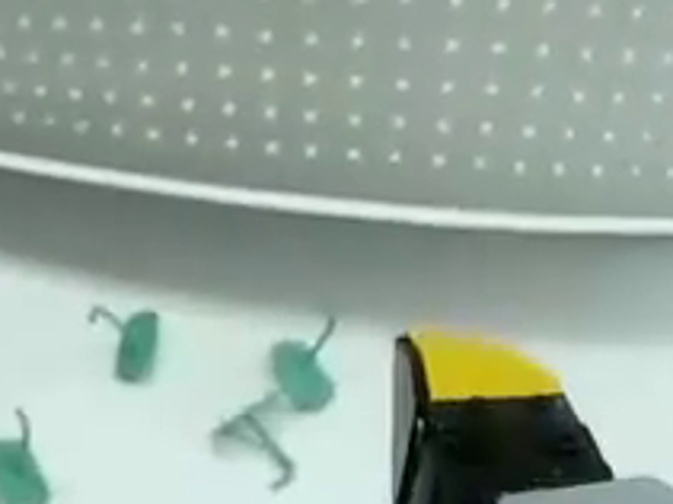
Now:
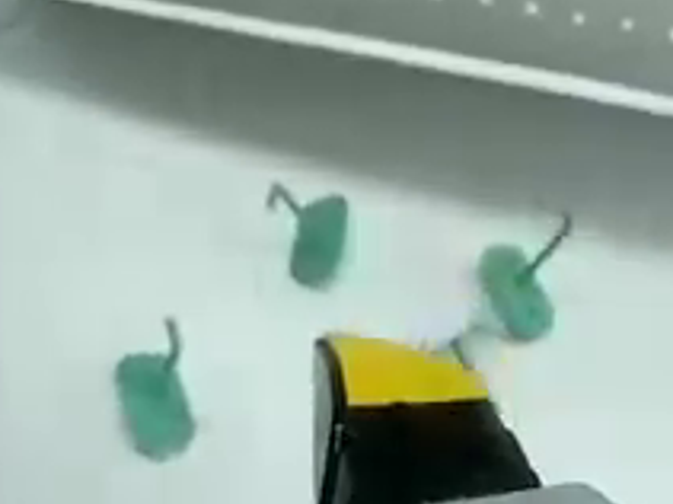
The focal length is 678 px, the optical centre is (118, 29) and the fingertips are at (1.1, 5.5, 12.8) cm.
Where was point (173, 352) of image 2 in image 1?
[25, 435]
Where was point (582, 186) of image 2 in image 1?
[359, 289]
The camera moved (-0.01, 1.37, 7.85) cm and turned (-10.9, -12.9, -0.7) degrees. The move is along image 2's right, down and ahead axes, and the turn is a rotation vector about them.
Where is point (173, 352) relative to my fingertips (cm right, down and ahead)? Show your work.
In image 1: (25, 435)
Lens distortion: too large to triangulate
Depth by eye ≈ 25.2 cm
Right of the camera ≈ 2.3 cm
Down from the camera ≈ 13.1 cm
From the fingertips = (right, down, depth) − fingertips = (2.3, 13.1, 25.2) − (1.1, 5.5, 12.8) = (1.2, 7.6, 12.4) cm
Between the fingers? no
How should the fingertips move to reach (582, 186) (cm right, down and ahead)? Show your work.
In image 1: (359, 289)
Lens distortion: too large to triangulate
Depth by eye ≈ 25.2 cm
Right of the camera ≈ 21.3 cm
Down from the camera ≈ 7.2 cm
From the fingertips = (right, down, depth) − fingertips = (21.3, 7.2, 25.2) − (1.1, 5.5, 12.8) = (20.2, 1.7, 12.4) cm
Between the fingers? no
